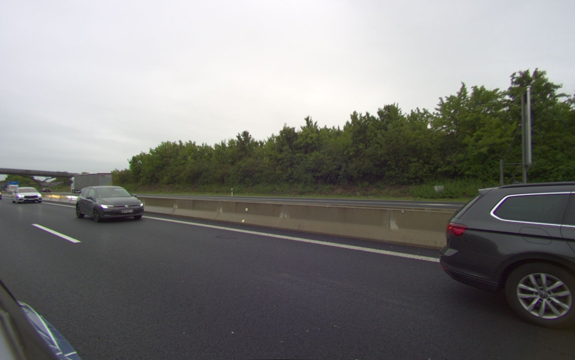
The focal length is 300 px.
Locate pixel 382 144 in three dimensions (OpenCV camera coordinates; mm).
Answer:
(11212, -3779, 33793)

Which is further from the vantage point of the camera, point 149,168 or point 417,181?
point 149,168

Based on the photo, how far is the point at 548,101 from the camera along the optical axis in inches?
1106

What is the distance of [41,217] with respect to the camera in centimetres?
1524

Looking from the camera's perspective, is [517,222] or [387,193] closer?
[517,222]

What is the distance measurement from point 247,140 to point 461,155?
111 ft

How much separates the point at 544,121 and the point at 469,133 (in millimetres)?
7635

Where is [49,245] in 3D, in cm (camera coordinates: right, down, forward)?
(-585, 163, 749)

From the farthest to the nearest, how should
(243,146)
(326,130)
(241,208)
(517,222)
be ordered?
(243,146), (326,130), (241,208), (517,222)

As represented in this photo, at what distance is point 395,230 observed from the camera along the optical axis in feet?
23.8

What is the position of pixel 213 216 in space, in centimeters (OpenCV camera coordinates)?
(-284, 148, 1210)

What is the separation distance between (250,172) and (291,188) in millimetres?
8274

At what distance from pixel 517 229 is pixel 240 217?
894 centimetres

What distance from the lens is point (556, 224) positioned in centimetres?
301

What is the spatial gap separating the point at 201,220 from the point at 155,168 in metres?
60.2

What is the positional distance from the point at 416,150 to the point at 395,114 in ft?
19.6

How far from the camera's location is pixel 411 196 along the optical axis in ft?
100

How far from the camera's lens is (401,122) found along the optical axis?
36.3 m

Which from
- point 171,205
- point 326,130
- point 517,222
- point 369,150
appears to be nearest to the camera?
point 517,222

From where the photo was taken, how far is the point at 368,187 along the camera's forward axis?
35.2 metres

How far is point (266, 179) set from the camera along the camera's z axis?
44.3 meters

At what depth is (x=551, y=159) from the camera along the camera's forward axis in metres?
26.0

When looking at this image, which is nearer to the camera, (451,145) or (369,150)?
(451,145)
